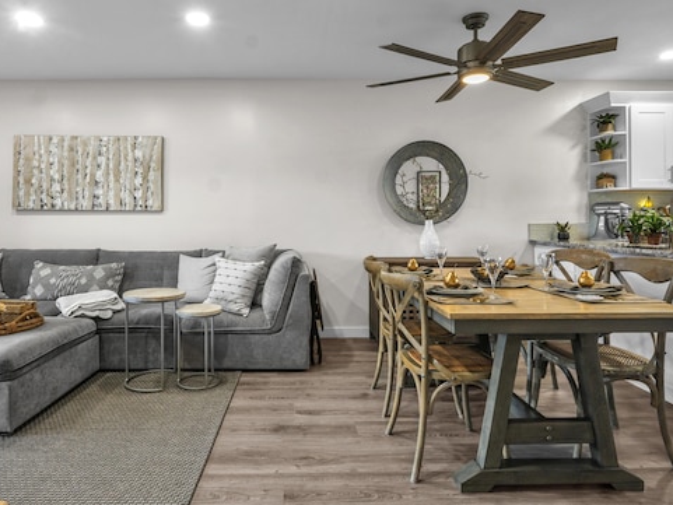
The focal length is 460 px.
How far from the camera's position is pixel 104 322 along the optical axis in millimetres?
3262

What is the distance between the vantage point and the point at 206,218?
4.43 metres

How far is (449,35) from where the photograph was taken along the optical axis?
3.49 m

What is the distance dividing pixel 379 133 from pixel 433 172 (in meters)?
0.64

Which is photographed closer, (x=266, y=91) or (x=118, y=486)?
(x=118, y=486)

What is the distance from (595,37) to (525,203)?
62.2 inches

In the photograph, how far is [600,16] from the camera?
3228 millimetres

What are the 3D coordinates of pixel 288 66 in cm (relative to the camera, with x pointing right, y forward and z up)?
(-43, 410, 167)

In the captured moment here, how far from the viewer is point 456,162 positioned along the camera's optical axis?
4.57m

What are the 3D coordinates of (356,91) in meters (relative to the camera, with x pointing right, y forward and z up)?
(0.18, 4.52, 1.57)

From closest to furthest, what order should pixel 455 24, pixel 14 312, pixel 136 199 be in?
pixel 14 312, pixel 455 24, pixel 136 199

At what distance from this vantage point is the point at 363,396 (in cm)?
293

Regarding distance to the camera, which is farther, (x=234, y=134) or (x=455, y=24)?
(x=234, y=134)

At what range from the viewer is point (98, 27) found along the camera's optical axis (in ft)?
10.4

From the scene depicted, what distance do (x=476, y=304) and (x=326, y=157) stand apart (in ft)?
9.48

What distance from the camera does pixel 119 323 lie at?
10.8 feet

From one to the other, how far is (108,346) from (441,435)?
94.4 inches

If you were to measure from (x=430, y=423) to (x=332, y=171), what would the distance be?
2.67 meters

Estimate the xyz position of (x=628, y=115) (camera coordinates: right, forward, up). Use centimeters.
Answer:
(263, 437, 124)

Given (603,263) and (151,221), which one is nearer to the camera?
(603,263)

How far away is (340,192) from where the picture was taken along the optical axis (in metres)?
4.53

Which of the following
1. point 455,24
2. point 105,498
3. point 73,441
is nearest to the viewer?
point 105,498

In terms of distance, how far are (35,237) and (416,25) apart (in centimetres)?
391
